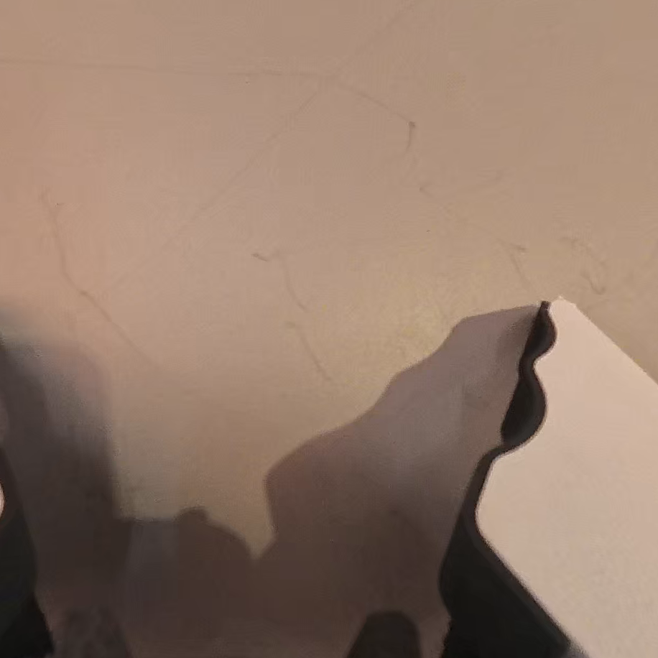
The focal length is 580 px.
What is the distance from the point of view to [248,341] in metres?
0.133

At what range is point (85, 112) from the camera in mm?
131

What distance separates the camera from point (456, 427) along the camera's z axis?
5.49 inches

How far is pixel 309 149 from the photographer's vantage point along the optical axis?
0.140 meters

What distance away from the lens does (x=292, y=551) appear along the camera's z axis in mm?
131

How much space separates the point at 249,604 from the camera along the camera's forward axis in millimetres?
128

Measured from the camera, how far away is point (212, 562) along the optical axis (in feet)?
0.419

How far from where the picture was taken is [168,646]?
0.124 meters

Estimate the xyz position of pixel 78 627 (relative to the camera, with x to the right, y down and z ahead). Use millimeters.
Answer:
(-26, 30, 56)

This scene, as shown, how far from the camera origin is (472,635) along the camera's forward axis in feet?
0.251

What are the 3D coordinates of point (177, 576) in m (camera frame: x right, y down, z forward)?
(-0.035, 0.055, 0.126)

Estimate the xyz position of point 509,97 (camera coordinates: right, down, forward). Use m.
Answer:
(0.042, -0.057, 0.149)
